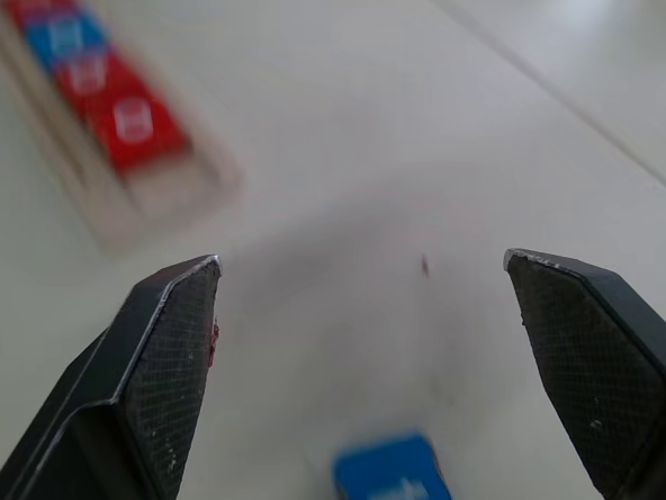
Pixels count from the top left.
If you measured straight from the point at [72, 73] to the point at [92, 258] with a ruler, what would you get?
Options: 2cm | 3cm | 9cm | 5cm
9cm
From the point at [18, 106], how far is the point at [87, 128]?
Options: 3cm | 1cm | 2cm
3cm
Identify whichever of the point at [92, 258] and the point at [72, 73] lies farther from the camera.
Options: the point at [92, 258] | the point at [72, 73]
the point at [72, 73]
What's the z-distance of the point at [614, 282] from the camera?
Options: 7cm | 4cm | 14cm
7cm
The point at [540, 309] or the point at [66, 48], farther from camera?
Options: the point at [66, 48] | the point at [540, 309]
the point at [66, 48]
